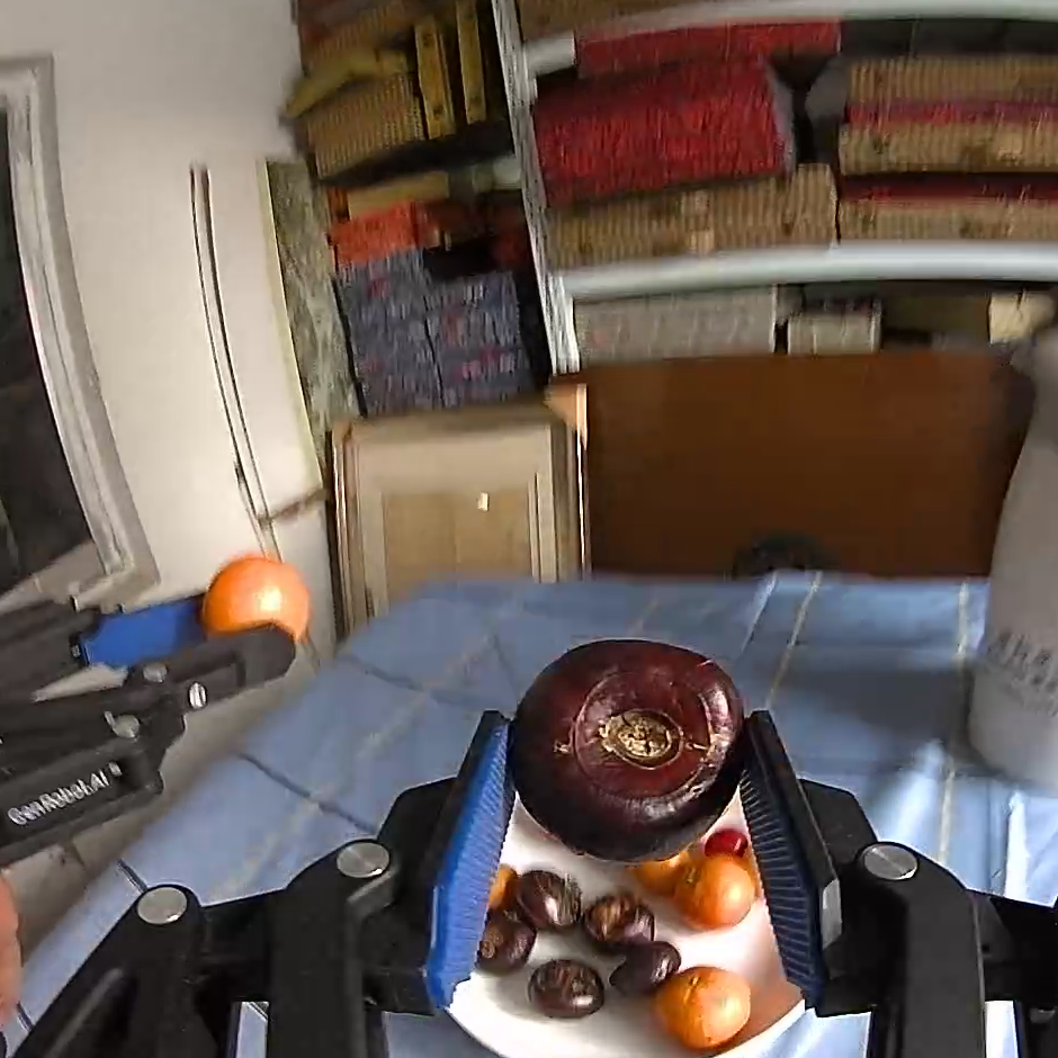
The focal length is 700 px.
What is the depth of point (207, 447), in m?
1.280
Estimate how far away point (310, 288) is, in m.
1.449
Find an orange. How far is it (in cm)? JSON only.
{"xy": [252, 593], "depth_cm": 19.2}
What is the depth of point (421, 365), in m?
1.523
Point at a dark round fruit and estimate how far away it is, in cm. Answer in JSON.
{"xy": [621, 755], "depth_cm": 11.1}
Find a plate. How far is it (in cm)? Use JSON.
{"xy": [621, 1046], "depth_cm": 29.2}
